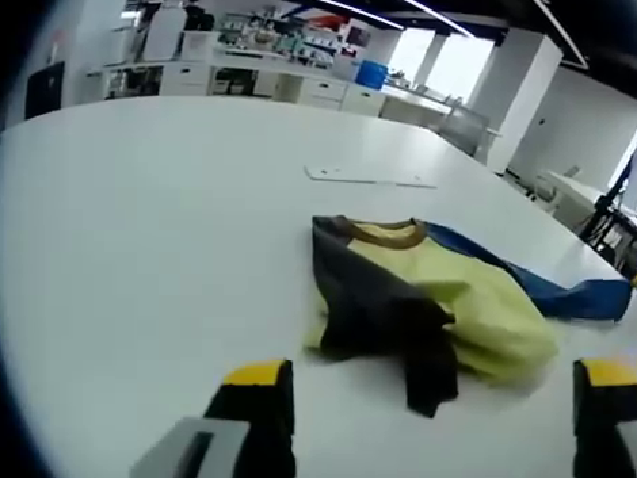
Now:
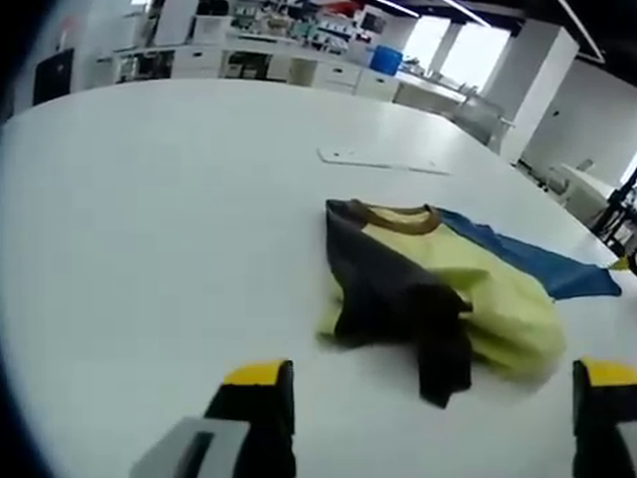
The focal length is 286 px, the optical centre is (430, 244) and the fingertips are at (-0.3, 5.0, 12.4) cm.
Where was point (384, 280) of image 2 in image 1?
[369, 295]
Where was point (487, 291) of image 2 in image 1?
[469, 303]
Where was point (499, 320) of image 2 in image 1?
[482, 330]
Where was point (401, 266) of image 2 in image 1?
[385, 280]
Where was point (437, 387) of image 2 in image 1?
[424, 397]
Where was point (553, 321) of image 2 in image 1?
[539, 329]
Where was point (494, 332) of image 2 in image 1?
[476, 342]
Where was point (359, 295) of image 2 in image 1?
[345, 310]
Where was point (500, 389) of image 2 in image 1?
[488, 397]
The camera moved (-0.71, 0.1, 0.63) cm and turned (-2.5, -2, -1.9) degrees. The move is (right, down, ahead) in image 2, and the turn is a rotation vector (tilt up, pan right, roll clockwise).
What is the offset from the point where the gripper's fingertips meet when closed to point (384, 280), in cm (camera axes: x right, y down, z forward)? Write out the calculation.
Match in image 1: (369, 295)
Lens distortion: small
Without the rotation = (369, 295) rotated by (2.5, 2, 1.9) degrees = (378, 280)
Shift in x = 378 - 384 = -6 px, too small to triangulate
Depth by eye ~ 22.7 cm
Right of the camera = (x - centre x) * depth / focal length = (384 - 430) * 22.7 / 286 = -3.7 cm
Down from the camera = (y - centre y) * depth / focal length = (280 - 244) * 22.7 / 286 = 2.9 cm
From the fingertips = (right, down, depth) - fingertips = (-3.7, 2.9, 22.7) - (-0.3, 5.0, 12.4) = (-3.4, -2.1, 10.3) cm
Would the fingertips close on that exact spot? no
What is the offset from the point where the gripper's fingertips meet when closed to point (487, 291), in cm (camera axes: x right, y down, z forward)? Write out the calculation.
Match in image 1: (469, 303)
Lens distortion: small
Without the rotation = (469, 303) rotated by (2.5, 2, 1.9) degrees = (477, 292)
Shift in x = 477 - 487 = -10 px
Pixels from centre = 477 - 430 = 47 px
Depth = (focal length * move right - pixels from centre * move ahead) / shift = (286 * (-0.71) - 47 * 0.63) / (-10) = (-203.06 - 29.61) / (-10) = -232.67 / (-10) = 23.3 cm
Right of the camera = (x - centre x) * depth / focal length = (487 - 430) * 23.3 / 286 = 4.6 cm
Down from the camera = (y - centre y) * depth / focal length = (291 - 244) * 23.3 / 286 = 3.8 cm
From the fingertips = (right, down, depth) - fingertips = (4.6, 3.8, 23.3) - (-0.3, 5.0, 12.4) = (4.9, -1.2, 10.9) cm
Would the fingertips close on that exact spot? no
